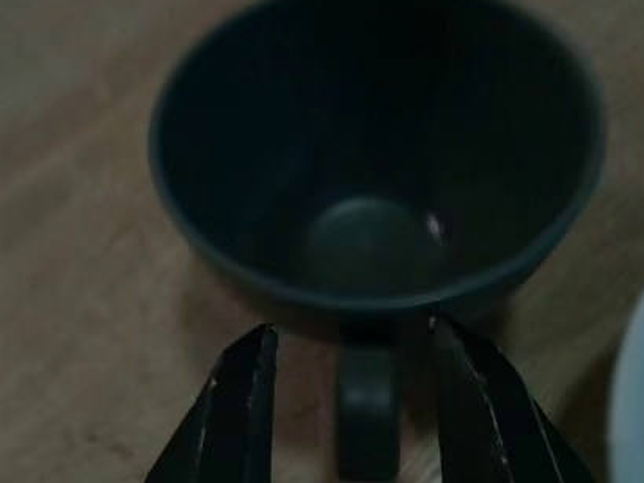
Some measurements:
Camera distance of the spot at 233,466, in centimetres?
7.3 cm

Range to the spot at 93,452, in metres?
0.184 m

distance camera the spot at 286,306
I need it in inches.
5.2 in

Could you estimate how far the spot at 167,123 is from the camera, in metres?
0.156 m

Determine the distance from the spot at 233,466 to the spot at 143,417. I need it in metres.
0.126 m

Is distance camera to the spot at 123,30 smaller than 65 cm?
yes

